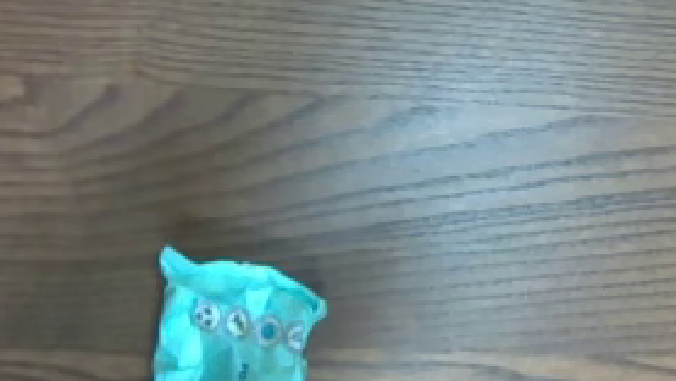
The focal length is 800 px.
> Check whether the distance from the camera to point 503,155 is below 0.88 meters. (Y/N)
Y
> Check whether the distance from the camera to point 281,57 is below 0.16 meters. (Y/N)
N
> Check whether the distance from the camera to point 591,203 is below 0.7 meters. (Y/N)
Y
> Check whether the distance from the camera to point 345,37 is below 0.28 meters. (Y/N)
N
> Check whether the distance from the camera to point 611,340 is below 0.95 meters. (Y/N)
Y
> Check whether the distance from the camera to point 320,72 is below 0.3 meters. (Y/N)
N
